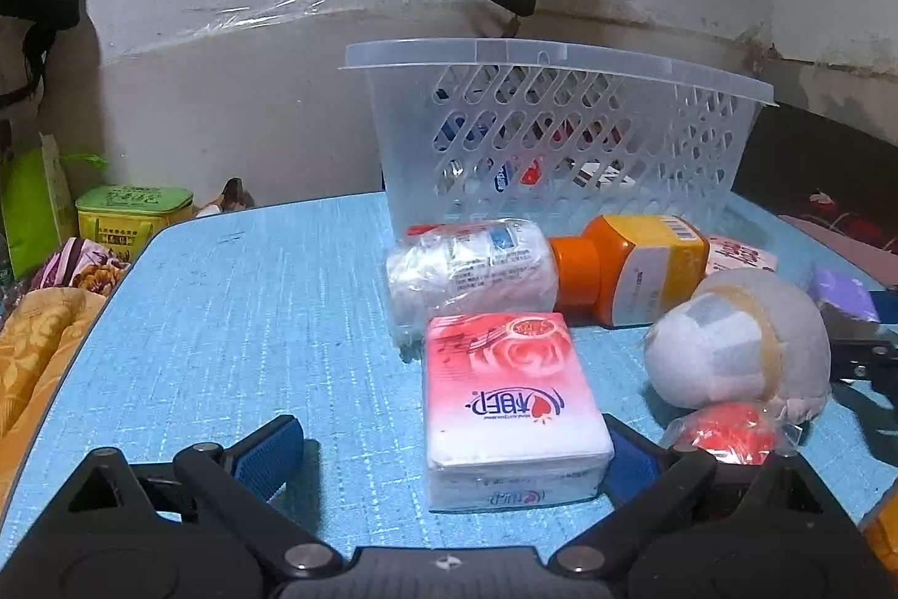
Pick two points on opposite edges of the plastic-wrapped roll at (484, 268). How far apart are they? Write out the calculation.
True size: about 6.9 cm
Edges: (387, 294), (552, 251)
Size in pixels = sqrt((552 - 387)^2 + (294 - 251)^2) = 171 px
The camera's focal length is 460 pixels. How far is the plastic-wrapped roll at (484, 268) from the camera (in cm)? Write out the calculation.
Depth = focal length * true size / size in pixels = 460 * 6.9 / 171 = 18.6 cm
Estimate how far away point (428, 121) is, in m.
0.227
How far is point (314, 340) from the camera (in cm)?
20.7
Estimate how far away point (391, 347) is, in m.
0.203
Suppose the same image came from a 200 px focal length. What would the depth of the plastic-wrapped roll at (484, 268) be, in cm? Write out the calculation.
Depth = focal length * true size / size in pixels = 200 * 6.9 / 171 = 8.1 cm
